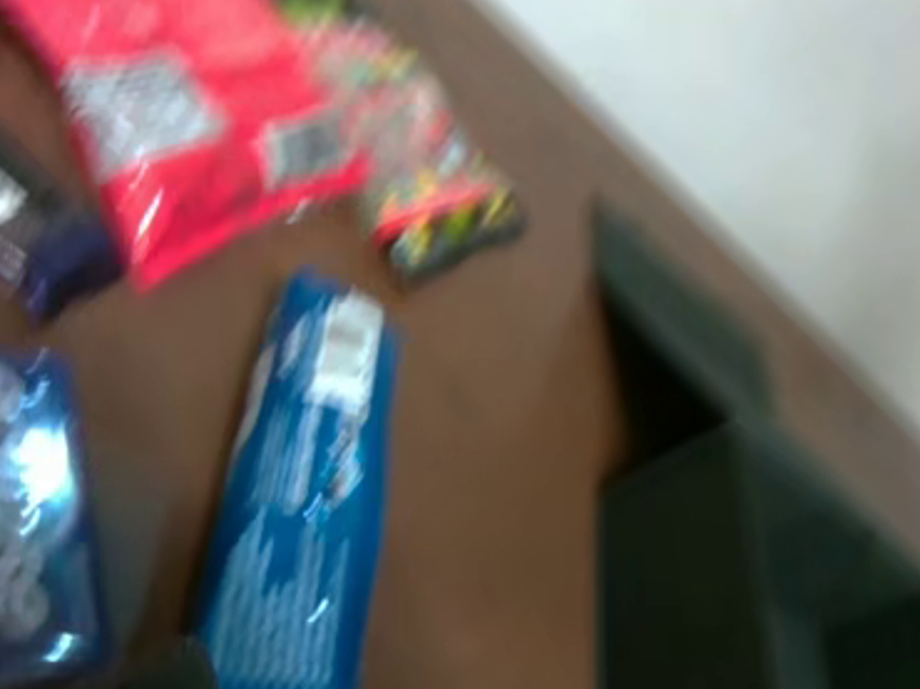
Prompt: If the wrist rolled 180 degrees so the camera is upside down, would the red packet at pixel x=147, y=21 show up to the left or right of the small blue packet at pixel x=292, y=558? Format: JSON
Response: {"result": "right"}

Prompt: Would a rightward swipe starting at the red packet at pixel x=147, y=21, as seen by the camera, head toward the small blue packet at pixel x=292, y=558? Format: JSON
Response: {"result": "yes"}

